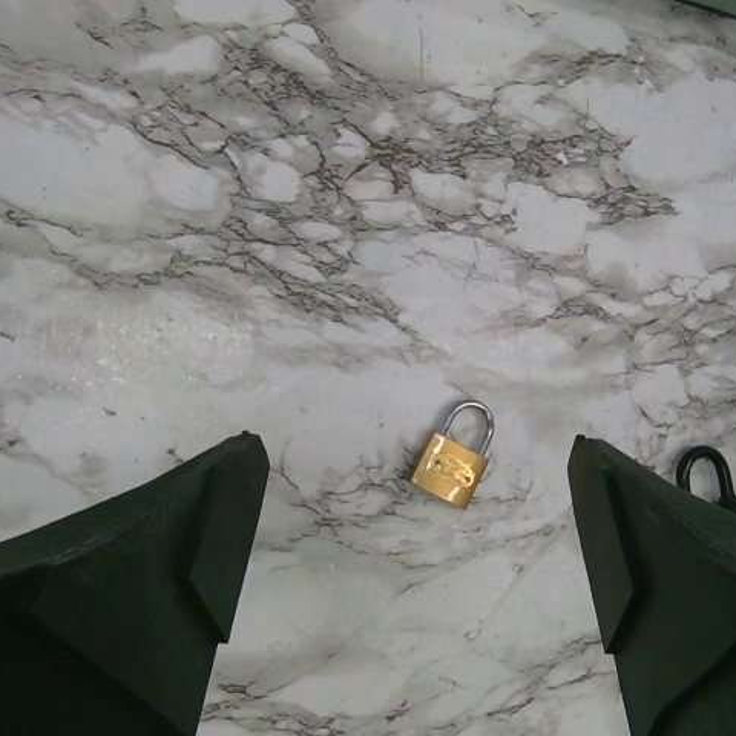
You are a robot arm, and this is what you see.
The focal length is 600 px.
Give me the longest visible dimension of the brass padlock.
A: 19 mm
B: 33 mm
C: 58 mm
C
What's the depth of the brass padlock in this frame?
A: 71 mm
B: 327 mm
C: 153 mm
B
